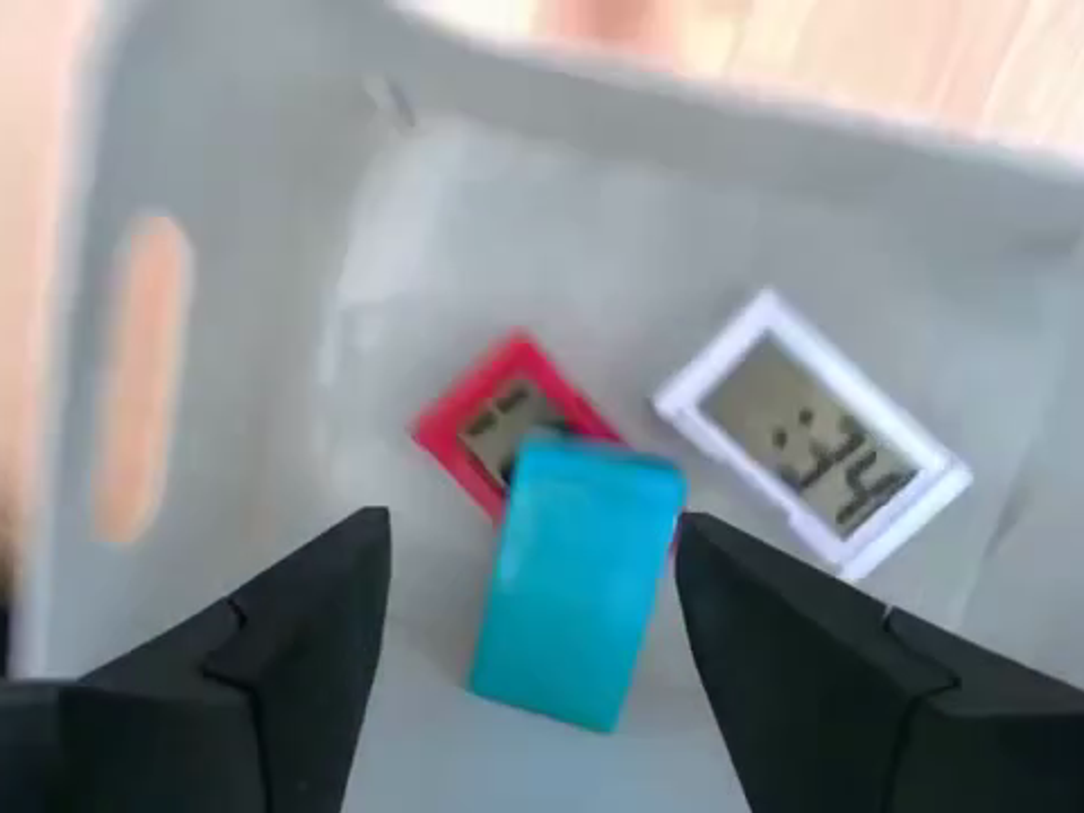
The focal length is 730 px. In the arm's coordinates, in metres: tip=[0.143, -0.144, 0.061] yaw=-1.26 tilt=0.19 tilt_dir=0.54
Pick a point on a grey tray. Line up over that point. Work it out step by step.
Grey tray: at (222, 269)
Where the gripper would land: (521, 472)
Gap right in the picture ≈ -0.074 m
Gap up in the picture ≈ 0.043 m
Picture right, in the arm's axes = (cos(yaw), sin(yaw)) = (cos(-1.26), sin(-1.26)) = (0.306, -0.952)
Picture up, in the arm's axes = (-sin(yaw), cos(yaw)) = (0.952, 0.306)
Move = gap right × picture right + gap up × picture up = -0.074 × (0.306, -0.952) + 0.043 × (0.952, 0.306) = (0.018, 0.084) m
New position = tip + move = (0.143, -0.144) + (0.018, 0.084) = (0.161, -0.060) m
Distance to move = √(0.018² + 0.084²) = 0.086 m
Lined up before the move (within 0.02 m)? 0.086 ≥ 0.02, so no
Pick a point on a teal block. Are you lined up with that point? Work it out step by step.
Teal block: at (574, 581)
Where the gripper would land: (521, 472)
Gap right in the picture ≈ 0.011 m
Gap up in the picture ≈ -0.024 m
Picture right, in the arm's axes = (cos(yaw), sin(yaw)) = (cos(-1.26), sin(-1.26)) = (0.306, -0.952)
Picture up, in the arm's axes = (-sin(yaw), cos(yaw)) = (0.952, 0.306)
Move = gap right × picture right + gap up × picture up = 0.011 × (0.306, -0.952) + (-0.024) × (0.952, 0.306) = (-0.019, -0.018) m
New position = tip + move = (0.143, -0.144) + (-0.019, -0.018) = (0.124, -0.162) m
Distance to move = √((-0.019)² + (-0.018)²) = 0.026 m
Lined up (within 0.02 m)? 0.026 ≥ 0.02, so no
